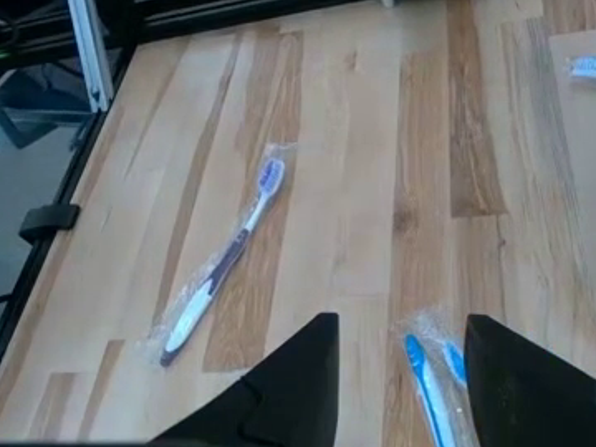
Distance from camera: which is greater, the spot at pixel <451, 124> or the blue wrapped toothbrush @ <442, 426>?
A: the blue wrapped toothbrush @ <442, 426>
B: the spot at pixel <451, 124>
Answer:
B: the spot at pixel <451, 124>
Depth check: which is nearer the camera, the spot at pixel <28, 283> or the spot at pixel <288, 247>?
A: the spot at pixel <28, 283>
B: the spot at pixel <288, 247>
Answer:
B: the spot at pixel <288, 247>
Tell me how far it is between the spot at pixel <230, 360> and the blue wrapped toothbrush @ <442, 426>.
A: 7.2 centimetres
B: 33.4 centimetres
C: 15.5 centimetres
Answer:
C: 15.5 centimetres
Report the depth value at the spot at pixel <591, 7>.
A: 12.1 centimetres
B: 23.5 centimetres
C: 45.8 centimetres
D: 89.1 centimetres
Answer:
C: 45.8 centimetres
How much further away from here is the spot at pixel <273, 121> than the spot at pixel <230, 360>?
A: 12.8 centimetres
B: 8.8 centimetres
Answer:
A: 12.8 centimetres
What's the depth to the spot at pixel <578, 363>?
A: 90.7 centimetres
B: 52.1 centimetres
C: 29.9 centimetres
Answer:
C: 29.9 centimetres
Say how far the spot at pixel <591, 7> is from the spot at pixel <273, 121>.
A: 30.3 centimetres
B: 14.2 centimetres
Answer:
A: 30.3 centimetres
